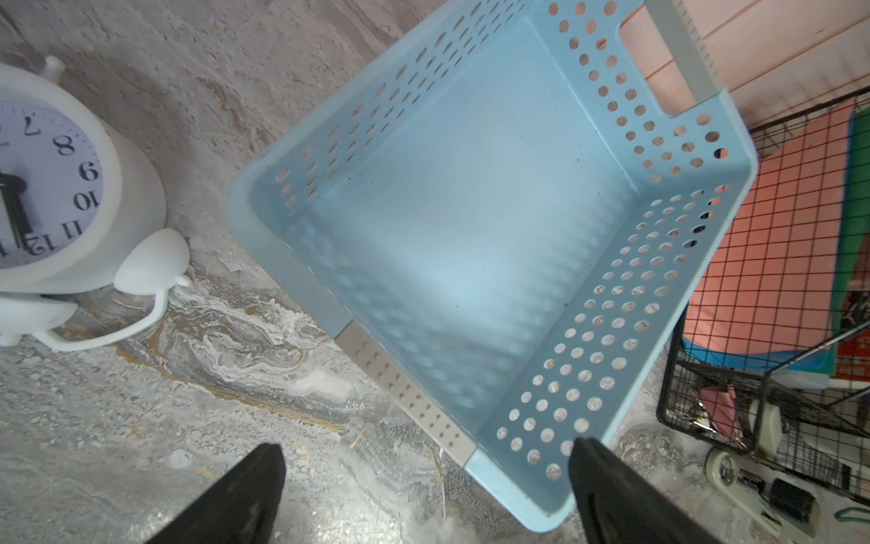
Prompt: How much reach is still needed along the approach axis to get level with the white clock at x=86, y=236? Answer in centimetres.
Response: Approximately 6 cm.

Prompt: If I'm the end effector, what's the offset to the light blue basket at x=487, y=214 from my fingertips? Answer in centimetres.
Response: 5 cm to the right, then 2 cm up, then 17 cm forward.

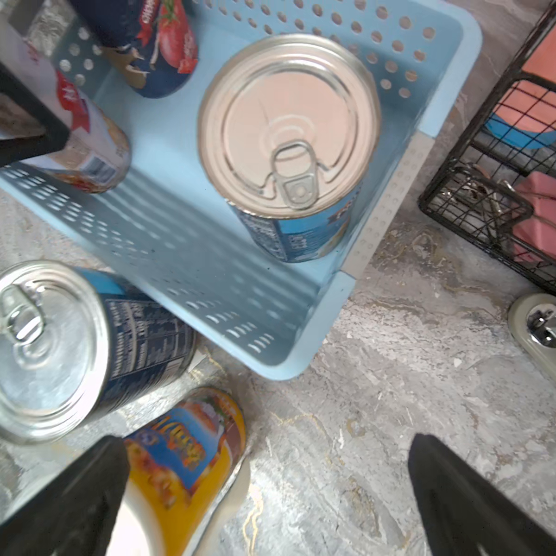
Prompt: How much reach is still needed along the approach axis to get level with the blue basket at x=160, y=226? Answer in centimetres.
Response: Approximately 20 cm.

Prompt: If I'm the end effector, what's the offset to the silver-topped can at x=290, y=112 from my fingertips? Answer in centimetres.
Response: 1 cm to the right, then 9 cm up, then 10 cm forward.

